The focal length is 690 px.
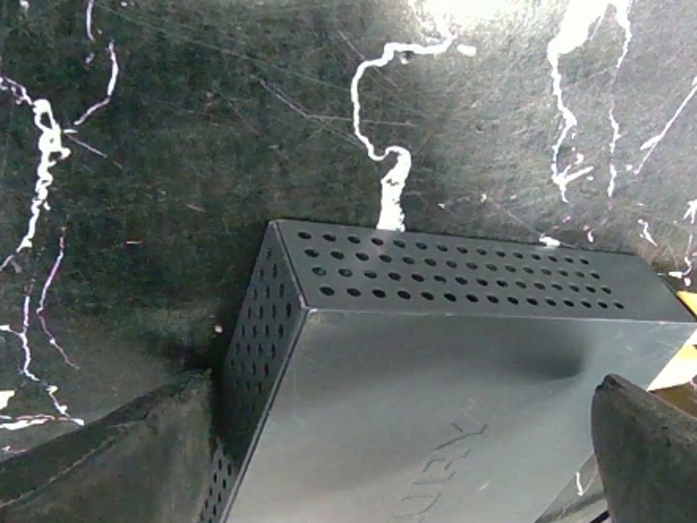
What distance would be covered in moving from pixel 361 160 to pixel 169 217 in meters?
0.035

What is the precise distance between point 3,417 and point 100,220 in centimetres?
5.2

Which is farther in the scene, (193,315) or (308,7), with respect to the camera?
(193,315)

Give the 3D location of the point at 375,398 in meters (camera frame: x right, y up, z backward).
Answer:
(0.005, -0.027, -0.132)

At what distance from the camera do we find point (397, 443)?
0.472 feet

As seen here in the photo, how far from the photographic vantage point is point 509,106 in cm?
12.7

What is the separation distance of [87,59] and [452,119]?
0.199ft

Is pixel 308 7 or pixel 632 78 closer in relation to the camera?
pixel 308 7

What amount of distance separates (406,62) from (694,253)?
0.355ft

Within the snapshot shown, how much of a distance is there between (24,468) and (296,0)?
2.95 inches

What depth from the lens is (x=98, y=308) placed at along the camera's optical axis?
130 mm

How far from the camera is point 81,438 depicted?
103 millimetres

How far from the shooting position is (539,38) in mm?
119

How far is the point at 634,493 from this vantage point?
0.112m

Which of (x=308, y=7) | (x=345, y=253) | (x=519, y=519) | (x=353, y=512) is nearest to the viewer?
(x=308, y=7)

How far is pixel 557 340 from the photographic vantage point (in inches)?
5.45

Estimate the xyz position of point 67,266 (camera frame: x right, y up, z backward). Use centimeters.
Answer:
(-4.8, -0.1, -12.2)

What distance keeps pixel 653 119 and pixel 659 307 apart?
4.3 centimetres

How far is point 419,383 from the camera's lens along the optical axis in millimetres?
133

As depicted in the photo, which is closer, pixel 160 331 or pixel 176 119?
pixel 176 119

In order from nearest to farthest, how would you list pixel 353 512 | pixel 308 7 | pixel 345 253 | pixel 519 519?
pixel 308 7, pixel 345 253, pixel 353 512, pixel 519 519

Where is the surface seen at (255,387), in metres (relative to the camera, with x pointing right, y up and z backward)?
(-0.017, -0.024, -0.130)

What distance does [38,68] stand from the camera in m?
0.100
